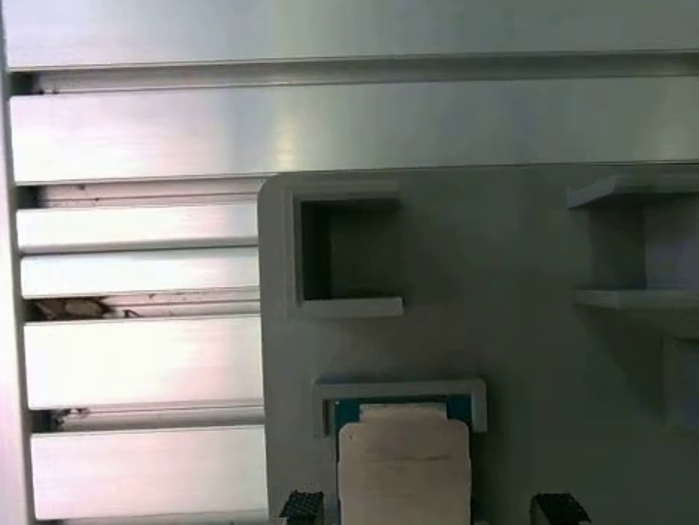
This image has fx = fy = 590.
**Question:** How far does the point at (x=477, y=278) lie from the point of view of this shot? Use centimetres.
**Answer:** ~20.2 centimeters.

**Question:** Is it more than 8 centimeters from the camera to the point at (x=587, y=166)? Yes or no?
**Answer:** Yes.

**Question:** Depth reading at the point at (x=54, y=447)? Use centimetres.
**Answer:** ~21.5 centimeters.

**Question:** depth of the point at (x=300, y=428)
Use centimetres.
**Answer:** ~20.4 centimeters.

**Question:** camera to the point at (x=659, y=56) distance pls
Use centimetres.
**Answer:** ~20.7 centimeters.

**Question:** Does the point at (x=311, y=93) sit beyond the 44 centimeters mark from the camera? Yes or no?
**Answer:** No.

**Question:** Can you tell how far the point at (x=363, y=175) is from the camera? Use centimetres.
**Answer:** ~20.7 centimeters.

